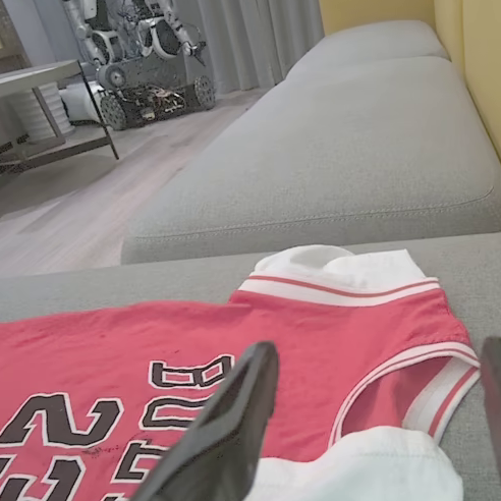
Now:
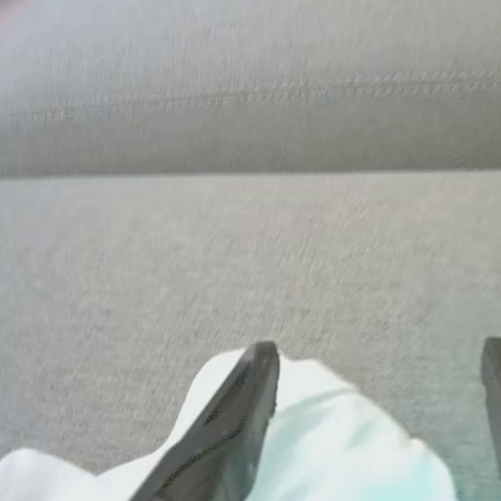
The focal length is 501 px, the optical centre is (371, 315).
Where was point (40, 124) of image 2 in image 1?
[181, 242]
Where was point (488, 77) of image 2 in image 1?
[444, 206]
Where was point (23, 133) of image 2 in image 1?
[170, 248]
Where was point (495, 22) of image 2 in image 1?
[445, 180]
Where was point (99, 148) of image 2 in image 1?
[217, 254]
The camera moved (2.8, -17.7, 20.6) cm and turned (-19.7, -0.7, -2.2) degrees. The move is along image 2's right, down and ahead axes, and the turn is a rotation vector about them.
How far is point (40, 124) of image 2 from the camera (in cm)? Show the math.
Same point in image 1: (181, 242)
Lens distortion: too large to triangulate
Depth ≈ 39.9 cm
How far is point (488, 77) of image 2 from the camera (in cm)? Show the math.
Same point in image 1: (444, 206)
Lens distortion: small
Without the rotation = (444, 206) rotated by (19.7, 0.7, 2.2) degrees = (470, 6)
Parallax in y = 6 − 77 = -71 px
Pixels from centre = 6 − 315 = -309 px
Depth = (focal length × move down − pixels from centre × move ahead) / parallax = (501 × (-17.7) − (-309) × 20.6) / (-71) = (-8867.7 − (-6365.4)) / (-71) = -2502.3 / (-71) = 35.2 cm
